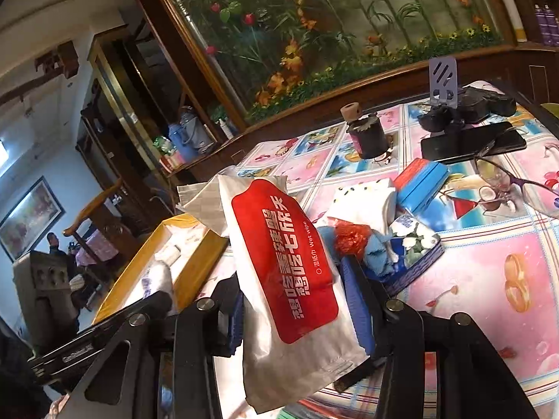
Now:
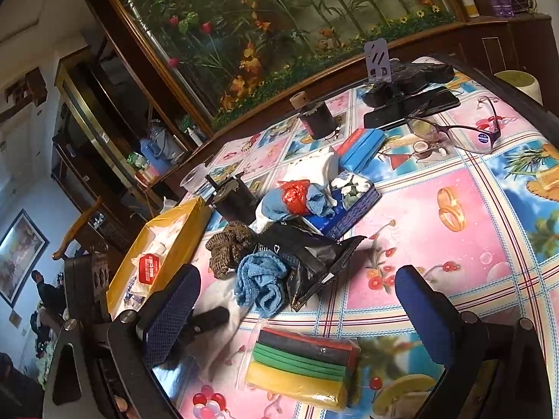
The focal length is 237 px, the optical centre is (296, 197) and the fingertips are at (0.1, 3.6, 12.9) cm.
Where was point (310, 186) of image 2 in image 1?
[371, 236]
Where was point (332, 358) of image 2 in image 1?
out of view
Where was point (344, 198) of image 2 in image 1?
[407, 254]
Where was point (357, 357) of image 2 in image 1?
out of view
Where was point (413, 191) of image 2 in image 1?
[480, 252]
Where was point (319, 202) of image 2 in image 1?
[380, 258]
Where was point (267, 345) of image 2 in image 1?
[297, 418]
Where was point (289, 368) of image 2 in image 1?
out of view
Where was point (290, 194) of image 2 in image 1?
[346, 244]
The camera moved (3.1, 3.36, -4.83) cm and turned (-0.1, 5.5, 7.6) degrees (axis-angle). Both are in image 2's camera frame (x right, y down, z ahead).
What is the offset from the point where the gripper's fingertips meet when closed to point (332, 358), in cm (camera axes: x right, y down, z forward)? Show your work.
Match in image 1: out of view, so can't triangulate
Depth ≈ 12.3 cm
Right of the camera ≈ 2.2 cm
Down from the camera ≈ 10.2 cm
Offset = (right, down, depth) − fingertips = (2.2, 10.2, 12.3) − (0.1, 3.6, 12.9) = (2.1, 6.6, -0.6) cm
Is that point where the fingertips would close? no
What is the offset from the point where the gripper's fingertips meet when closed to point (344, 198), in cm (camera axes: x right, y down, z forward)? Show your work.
Match in image 1: (407, 254)
Lens distortion: too large to triangulate
Depth ≈ 23.0 cm
Right of the camera = (x − centre x) × depth ÷ focal length = (344 − 296) × 23.0 ÷ 237 = 4.7 cm
Down from the camera = (y − centre y) × depth ÷ focal length = (198 − 197) × 23.0 ÷ 237 = 0.1 cm
Offset = (right, down, depth) − fingertips = (4.7, 0.1, 23.0) − (0.1, 3.6, 12.9) = (4.6, -3.5, 10.1) cm
Is that point where the fingertips would close? no
